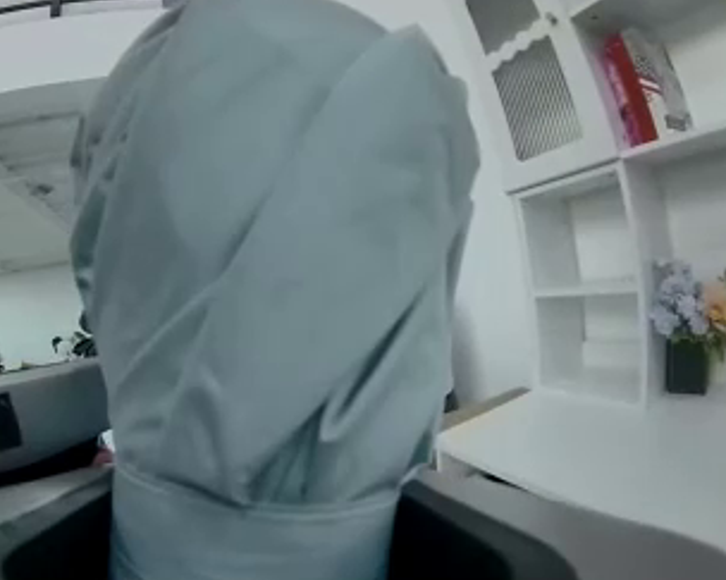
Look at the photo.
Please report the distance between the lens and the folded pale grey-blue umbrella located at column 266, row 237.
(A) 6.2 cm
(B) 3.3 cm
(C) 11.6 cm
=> A
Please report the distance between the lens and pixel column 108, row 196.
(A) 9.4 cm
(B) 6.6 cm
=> B
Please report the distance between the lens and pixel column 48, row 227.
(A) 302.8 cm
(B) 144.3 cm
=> A
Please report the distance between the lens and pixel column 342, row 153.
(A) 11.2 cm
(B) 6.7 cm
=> B
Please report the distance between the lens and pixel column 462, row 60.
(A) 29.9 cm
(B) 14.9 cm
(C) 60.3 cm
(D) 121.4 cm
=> D
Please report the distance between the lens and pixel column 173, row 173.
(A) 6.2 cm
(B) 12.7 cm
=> A
